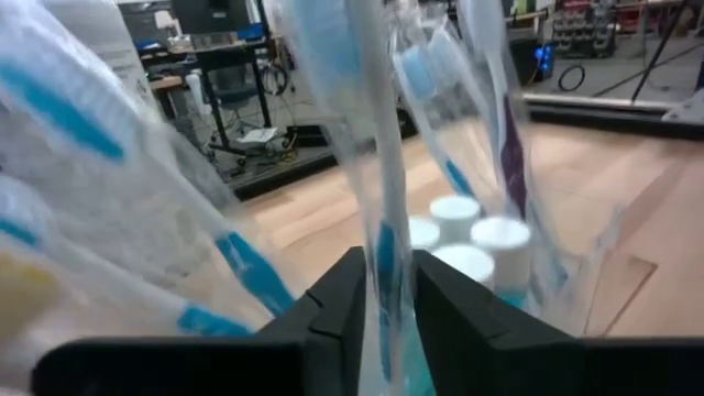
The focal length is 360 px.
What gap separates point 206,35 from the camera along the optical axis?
2937 millimetres

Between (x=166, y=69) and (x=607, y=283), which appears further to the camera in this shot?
(x=166, y=69)

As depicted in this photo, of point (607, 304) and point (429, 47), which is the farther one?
point (607, 304)

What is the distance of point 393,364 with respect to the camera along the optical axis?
111mm

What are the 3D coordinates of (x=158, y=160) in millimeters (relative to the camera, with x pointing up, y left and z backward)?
(10, 49, -88)

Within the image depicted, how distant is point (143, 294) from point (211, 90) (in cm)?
356.1

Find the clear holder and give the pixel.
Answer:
(483, 238)

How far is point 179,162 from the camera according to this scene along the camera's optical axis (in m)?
0.095

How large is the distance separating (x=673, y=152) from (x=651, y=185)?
0.329ft

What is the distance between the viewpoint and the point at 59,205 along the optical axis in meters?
0.073

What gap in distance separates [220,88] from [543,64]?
11.943 feet

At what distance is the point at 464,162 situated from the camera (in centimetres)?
18.9

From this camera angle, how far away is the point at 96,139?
7.6 centimetres

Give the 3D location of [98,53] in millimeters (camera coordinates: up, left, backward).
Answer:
(96, 166, -228)

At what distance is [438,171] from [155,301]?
38.5 centimetres

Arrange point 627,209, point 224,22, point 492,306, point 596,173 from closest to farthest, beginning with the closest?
point 492,306 → point 627,209 → point 596,173 → point 224,22

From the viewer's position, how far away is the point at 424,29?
0.193 m

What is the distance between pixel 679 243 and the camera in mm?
260
